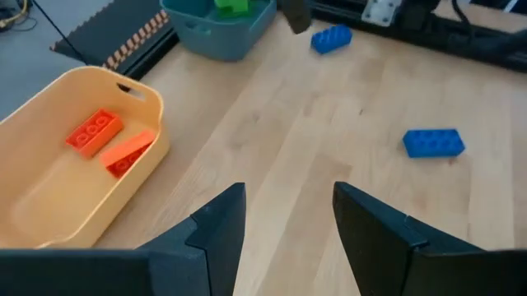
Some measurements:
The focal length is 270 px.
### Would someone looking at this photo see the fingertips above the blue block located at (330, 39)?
no

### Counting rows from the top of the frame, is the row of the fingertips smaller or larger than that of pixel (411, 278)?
smaller

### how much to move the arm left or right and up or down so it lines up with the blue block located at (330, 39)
0.096 m to the right, then 0.078 m up

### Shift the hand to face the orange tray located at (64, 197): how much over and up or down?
0.250 m to the left, then 0.104 m down

